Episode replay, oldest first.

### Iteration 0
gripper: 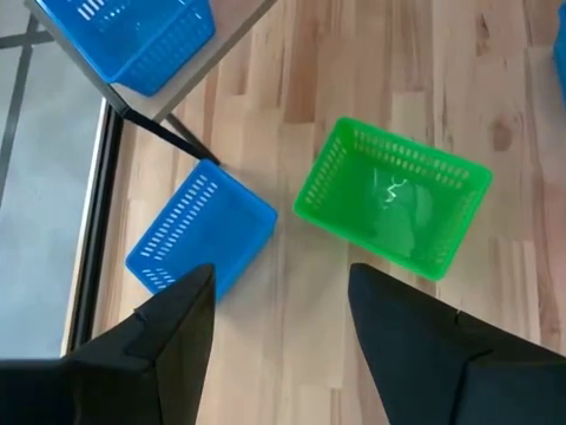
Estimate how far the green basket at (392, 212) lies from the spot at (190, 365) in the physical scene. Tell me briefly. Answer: It comes to 37.2 centimeters.
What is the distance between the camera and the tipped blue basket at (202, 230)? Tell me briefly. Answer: The camera is 46.4 centimeters from the tipped blue basket at (202, 230).

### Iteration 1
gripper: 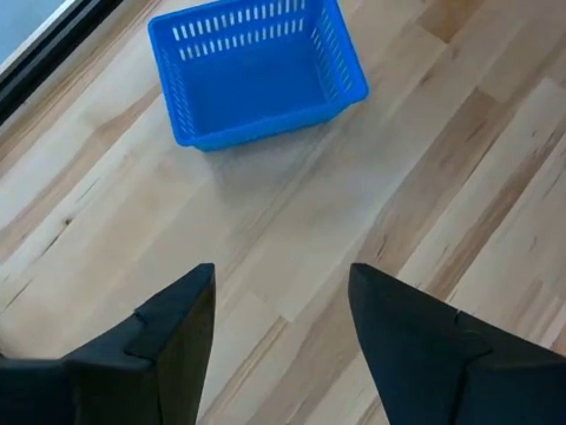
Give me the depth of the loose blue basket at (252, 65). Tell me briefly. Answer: 35.6 centimeters.
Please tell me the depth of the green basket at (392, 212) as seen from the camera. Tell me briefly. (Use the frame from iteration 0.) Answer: Roughly 42.0 centimeters.

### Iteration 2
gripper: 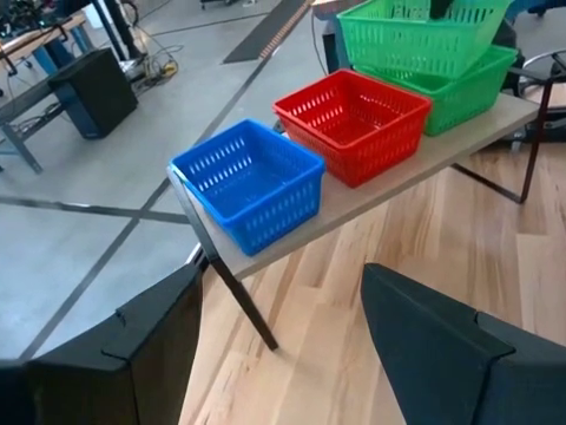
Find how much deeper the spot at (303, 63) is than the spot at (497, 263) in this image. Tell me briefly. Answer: Around 294.7 centimeters deeper.
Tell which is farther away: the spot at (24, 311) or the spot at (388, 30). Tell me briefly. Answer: The spot at (24, 311) lies farther out.
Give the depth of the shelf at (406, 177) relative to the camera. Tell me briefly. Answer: Its depth is about 41.6 centimeters.
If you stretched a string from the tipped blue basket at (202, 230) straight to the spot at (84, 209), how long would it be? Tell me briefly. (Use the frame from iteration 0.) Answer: It comes to 17.6 centimeters.
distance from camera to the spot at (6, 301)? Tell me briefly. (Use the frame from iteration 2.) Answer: 194.0 centimeters, roughly.
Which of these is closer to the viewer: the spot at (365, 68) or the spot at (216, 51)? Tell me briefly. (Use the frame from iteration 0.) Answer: The spot at (216, 51) sits closer.
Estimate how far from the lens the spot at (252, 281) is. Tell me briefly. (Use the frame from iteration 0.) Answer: Somewhere near 44.0 centimeters.
